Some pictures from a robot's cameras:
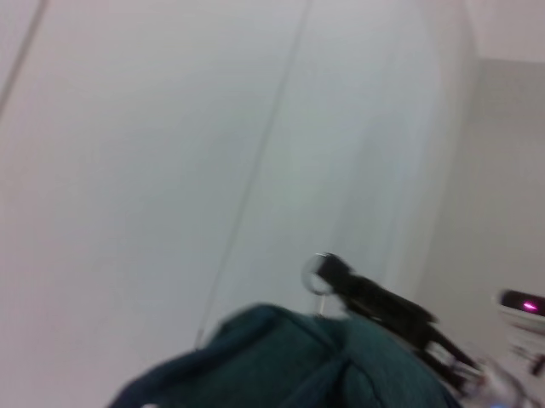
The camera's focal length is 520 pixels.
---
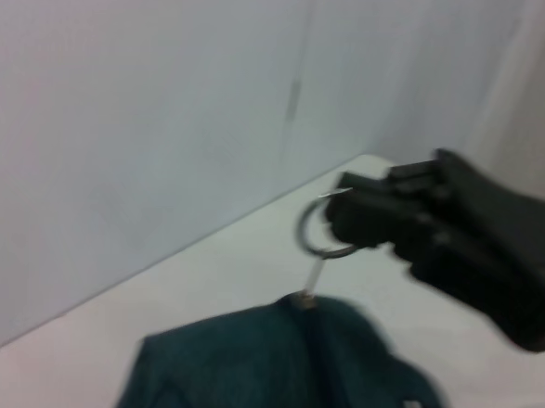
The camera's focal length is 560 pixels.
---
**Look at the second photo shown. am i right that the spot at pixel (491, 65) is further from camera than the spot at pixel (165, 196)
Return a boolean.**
true

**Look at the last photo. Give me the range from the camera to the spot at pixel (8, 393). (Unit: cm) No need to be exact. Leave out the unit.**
37

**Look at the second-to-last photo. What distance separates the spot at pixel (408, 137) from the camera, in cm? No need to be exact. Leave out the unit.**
120

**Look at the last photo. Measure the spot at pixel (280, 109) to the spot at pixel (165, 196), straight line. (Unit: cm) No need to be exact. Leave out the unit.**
15

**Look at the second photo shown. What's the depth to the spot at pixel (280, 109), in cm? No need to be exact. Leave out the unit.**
54

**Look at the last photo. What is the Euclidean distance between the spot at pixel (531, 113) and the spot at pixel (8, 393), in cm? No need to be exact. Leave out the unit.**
124

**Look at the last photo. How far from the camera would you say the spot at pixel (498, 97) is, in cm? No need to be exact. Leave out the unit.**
119

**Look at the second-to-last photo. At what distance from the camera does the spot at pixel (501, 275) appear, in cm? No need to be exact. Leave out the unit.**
149

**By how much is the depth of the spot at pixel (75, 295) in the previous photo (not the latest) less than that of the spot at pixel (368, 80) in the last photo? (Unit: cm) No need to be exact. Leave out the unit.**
15

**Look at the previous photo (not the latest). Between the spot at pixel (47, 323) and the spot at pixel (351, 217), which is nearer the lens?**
spot at pixel (47, 323)

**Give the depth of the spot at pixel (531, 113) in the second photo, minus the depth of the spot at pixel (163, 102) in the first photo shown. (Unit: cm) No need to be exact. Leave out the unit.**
73

